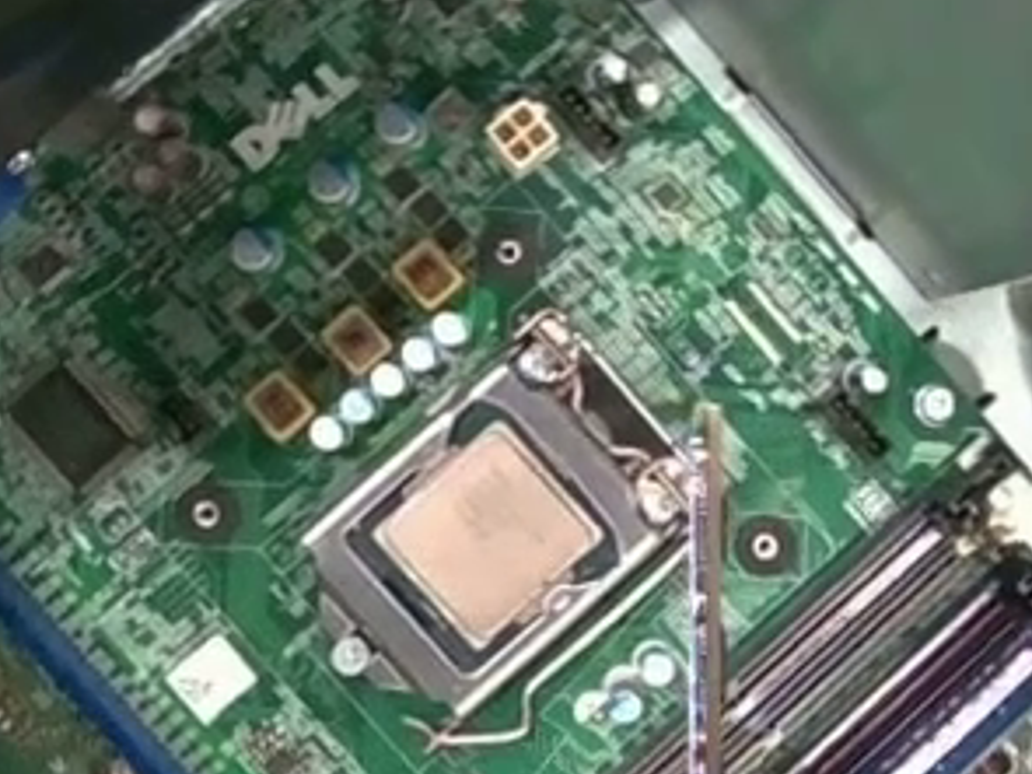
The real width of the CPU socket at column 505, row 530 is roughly 4.7 cm.
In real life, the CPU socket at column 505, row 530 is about 6.7 cm long.
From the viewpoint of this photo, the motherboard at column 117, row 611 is 25.8 cm away.
